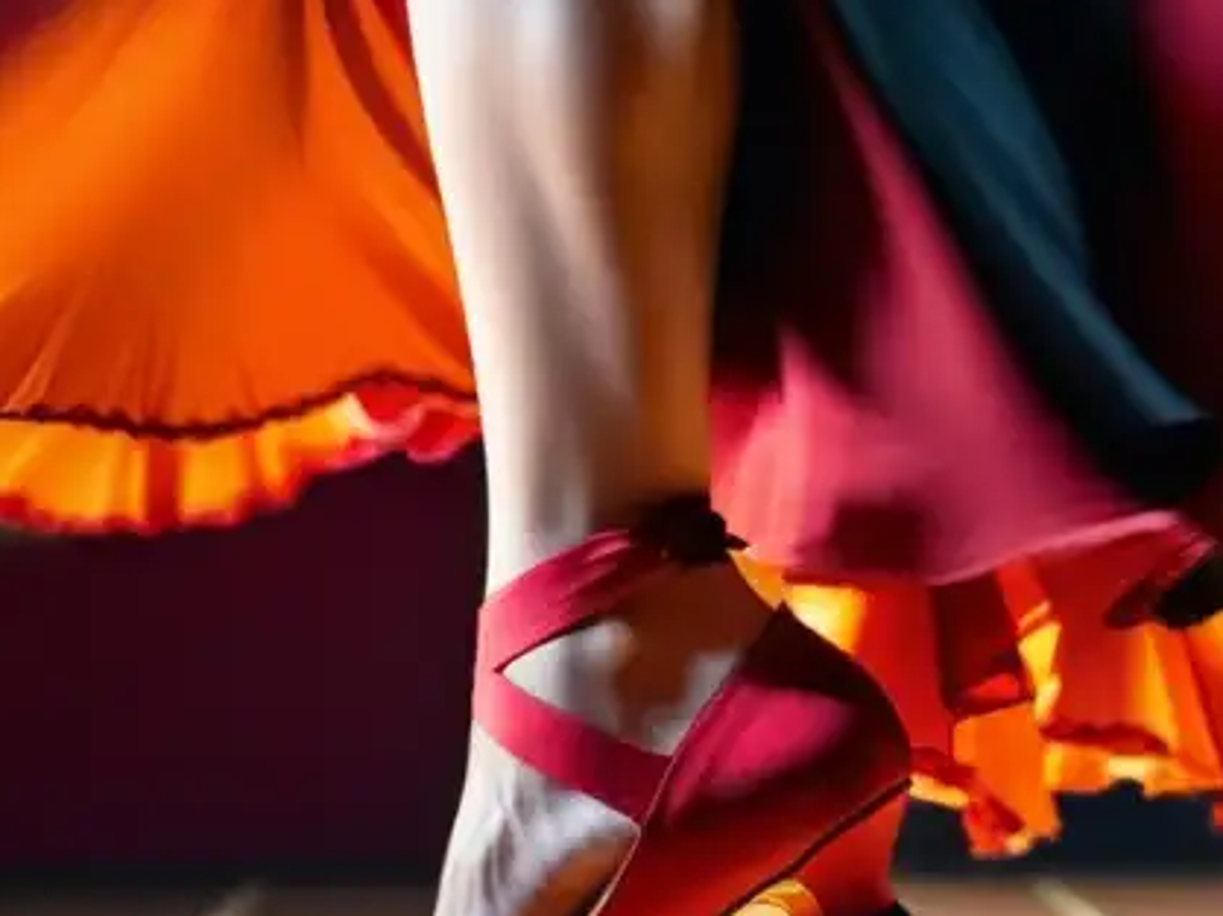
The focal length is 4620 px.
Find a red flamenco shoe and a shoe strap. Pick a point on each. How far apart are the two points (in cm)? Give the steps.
Red flamenco shoe: at (671, 896), depth ~ 132.7 cm
Shoe strap: at (572, 613), depth ~ 133.5 cm
Difference in the image plane ~ 8.7 cm
Depth difference = 133.5 - 132.7 = 0.8 cm
Total distance = sqrt(difference in the image plane**2 + depth difference**2) = sqrt(8.7**2 + 0.8**2) = 8.7 cm
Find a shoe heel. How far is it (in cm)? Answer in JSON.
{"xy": [855, 914], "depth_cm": 140.4}
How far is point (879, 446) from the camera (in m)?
1.388
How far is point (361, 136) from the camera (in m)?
1.673
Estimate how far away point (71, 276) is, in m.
1.642
